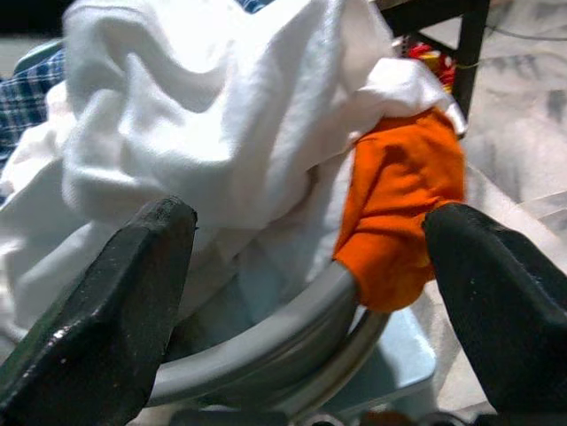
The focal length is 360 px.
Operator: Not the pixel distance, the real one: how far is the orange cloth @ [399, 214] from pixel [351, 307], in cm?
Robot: ~5.0 cm
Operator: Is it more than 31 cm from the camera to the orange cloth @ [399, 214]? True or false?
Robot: False
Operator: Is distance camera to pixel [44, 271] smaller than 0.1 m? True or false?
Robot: False
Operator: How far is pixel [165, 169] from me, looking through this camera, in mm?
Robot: ~130 mm
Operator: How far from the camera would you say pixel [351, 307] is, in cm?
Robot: ~16.8 cm
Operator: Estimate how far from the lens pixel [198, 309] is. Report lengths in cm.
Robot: ~22.6 cm
